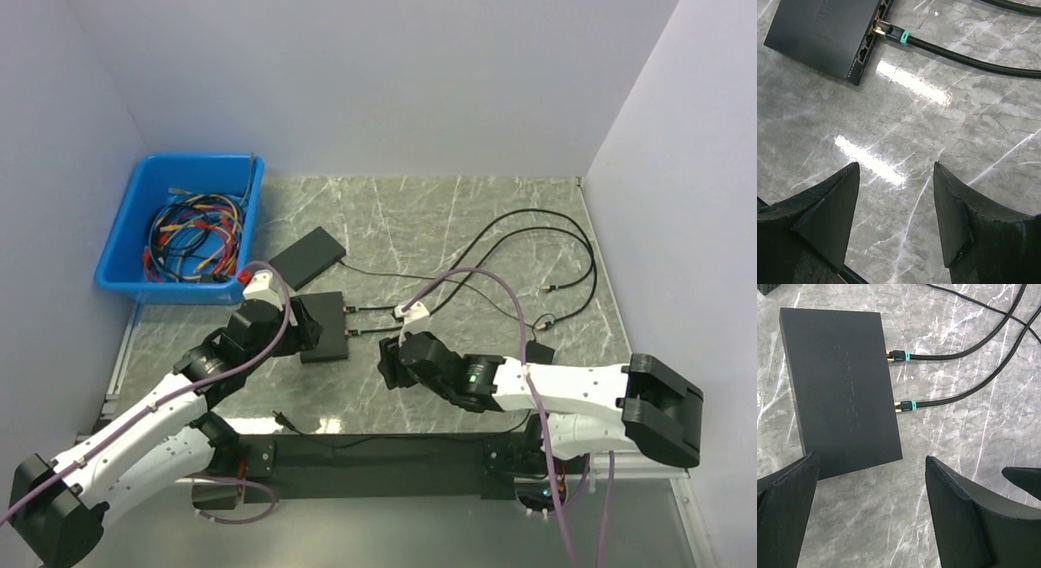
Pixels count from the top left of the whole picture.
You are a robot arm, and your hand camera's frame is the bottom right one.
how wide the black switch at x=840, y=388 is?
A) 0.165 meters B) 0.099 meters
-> B
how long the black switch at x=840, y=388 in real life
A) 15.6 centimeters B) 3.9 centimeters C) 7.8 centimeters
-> A
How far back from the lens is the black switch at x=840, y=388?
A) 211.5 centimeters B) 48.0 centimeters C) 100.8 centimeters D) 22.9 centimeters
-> D
